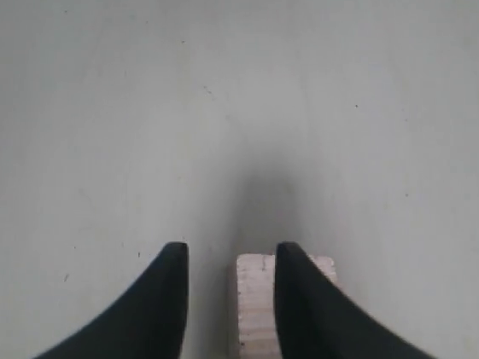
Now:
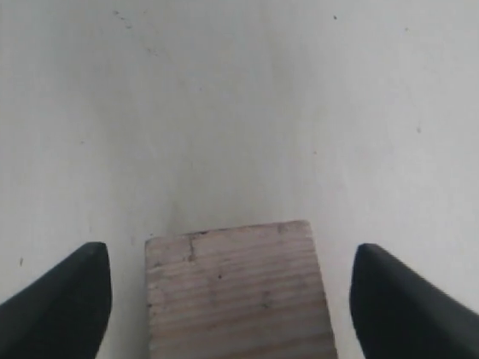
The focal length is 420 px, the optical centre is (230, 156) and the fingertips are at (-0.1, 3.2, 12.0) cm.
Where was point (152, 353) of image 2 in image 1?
[239, 320]
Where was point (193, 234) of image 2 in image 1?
[264, 255]
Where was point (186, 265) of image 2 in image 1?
[260, 272]
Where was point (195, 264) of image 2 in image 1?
[265, 273]
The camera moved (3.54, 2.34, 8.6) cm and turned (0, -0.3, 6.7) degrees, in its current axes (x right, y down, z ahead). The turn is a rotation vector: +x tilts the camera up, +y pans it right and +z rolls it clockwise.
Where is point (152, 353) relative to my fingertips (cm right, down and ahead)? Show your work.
Same point in image 1: (239, 320)
Lens distortion: small
With the camera's turn undone = (239, 320) rotated by (0, 0.3, -6.7) degrees = (260, 318)
Disparity in x = 260 - 152 = 108 px
Pixels from centre = 260 - 230 = 30 px
Depth = (focal length × move right - pixels from centre × move ahead) / disparity = (420 × 3.54 - 30 × 8.6) / 108 = (1486.8 - 258) / 108 = 1228.8 / 108 = 11.4 cm
Right of the camera = (x - centre x) × depth / focal length = (152 - 230) × 11.4 / 420 = -2.1 cm
Down from the camera = (y - centre y) × depth / focal length = (353 - 156) × 11.4 / 420 = 5.3 cm
Offset = (right, down, depth) - fingertips = (-2.1, 5.3, 11.4) - (-0.1, 3.2, 12.0) = (-2.0, 2.1, -0.6) cm
Between the fingers? no
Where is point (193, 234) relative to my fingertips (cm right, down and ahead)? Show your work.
Same point in image 1: (264, 255)
Lens distortion: small
With the camera's turn undone = (264, 255) rotated by (0, 0.3, -6.7) degrees = (278, 250)
Disparity in x = 278 - 193 = 85 px
Pixels from centre = 278 - 230 = 48 px
Depth = (focal length × move right - pixels from centre × move ahead) / disparity = (420 × 3.54 - 48 × 8.6) / 85 = (1486.8 - 412.8) / 85 = 1074 / 85 = 12.6 cm
Right of the camera = (x - centre x) × depth / focal length = (193 - 230) × 12.6 / 420 = -1.1 cm
Down from the camera = (y - centre y) × depth / focal length = (234 - 156) × 12.6 / 420 = 2.3 cm
Offset = (right, down, depth) - fingertips = (-1.1, 2.3, 12.6) - (-0.1, 3.2, 12.0) = (-1.0, -0.9, 0.6) cm
Between the fingers? maybe
